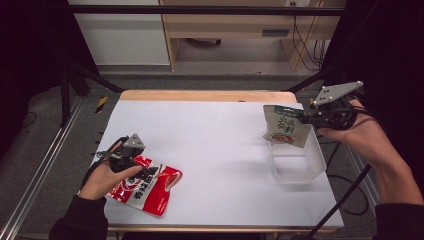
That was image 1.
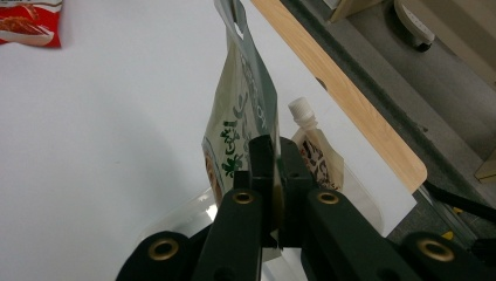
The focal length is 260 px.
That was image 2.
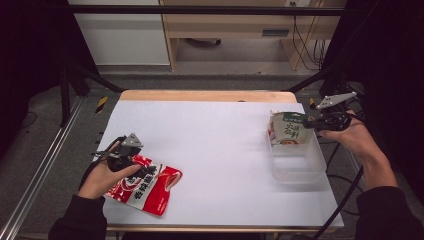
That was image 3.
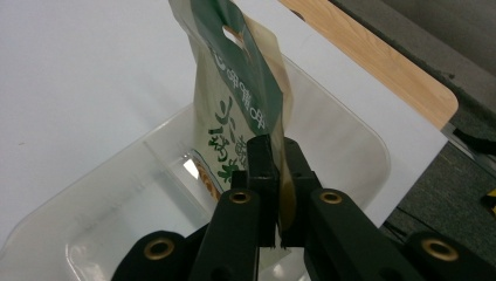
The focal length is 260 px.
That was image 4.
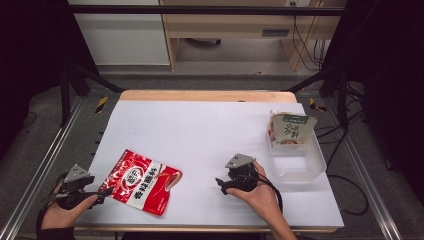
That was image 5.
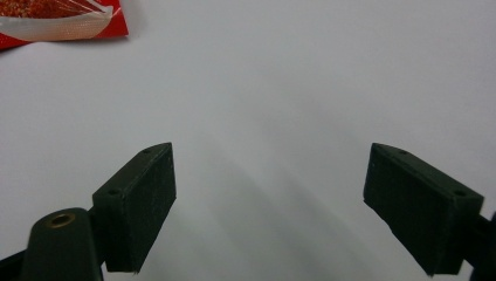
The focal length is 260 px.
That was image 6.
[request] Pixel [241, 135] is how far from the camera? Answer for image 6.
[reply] Close to 5.8 inches.
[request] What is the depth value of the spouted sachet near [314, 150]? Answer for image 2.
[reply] Approximately 8.4 inches.
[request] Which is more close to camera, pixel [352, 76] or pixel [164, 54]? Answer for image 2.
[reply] That would be pixel [164, 54].
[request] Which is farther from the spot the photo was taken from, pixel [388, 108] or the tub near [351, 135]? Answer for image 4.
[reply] It's pixel [388, 108].
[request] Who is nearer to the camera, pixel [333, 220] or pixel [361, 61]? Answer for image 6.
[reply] Pixel [333, 220].
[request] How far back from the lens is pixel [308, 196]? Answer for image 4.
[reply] Approximately 3.0 inches.
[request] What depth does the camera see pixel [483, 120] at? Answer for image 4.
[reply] The depth is 42.8 inches.
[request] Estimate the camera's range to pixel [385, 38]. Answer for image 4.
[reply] About 48.8 inches from the camera.
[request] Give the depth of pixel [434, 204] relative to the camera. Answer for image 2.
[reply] It's roughly 45.9 inches from the lens.
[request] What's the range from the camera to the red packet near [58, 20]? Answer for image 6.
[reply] Looks like 6.4 inches.
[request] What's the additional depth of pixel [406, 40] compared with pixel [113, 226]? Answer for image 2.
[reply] by 53.3 inches
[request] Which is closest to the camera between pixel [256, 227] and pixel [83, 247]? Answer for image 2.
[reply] Should be pixel [256, 227].
